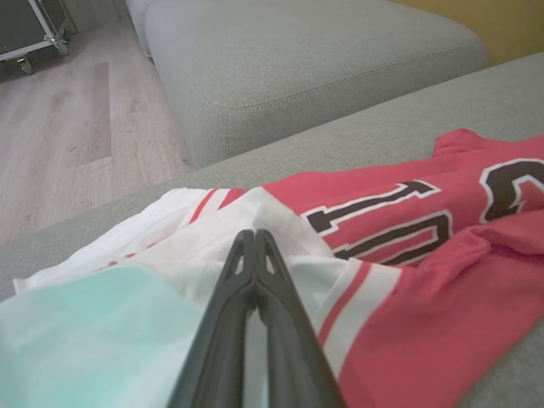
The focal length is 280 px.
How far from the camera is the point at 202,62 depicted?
510 millimetres

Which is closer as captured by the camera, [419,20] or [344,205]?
[344,205]

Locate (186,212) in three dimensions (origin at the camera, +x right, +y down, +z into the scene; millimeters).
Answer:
(-57, 5, 181)

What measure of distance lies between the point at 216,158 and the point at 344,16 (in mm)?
396

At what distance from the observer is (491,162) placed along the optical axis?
166mm

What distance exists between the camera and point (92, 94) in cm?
137.4

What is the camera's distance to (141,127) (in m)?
1.078

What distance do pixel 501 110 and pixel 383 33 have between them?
318 mm

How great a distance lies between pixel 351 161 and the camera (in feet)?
0.731

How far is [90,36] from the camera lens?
2.304 meters

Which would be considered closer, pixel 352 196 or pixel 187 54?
pixel 352 196

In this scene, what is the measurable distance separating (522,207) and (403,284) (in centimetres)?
7.9

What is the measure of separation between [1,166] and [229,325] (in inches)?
54.95

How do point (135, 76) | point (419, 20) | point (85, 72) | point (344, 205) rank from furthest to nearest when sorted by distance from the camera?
point (85, 72) → point (135, 76) → point (419, 20) → point (344, 205)

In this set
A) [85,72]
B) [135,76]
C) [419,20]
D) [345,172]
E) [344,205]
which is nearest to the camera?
[344,205]

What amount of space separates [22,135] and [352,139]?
150.6 centimetres

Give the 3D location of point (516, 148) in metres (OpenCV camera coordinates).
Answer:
(0.148, -0.034, 0.173)

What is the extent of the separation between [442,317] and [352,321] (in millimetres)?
39

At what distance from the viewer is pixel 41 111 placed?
1.307 m

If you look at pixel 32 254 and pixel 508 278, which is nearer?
pixel 508 278

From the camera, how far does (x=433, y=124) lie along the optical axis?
0.249 m

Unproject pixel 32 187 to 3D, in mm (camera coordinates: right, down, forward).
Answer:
(-811, -57, 866)

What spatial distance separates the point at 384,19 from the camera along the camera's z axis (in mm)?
538
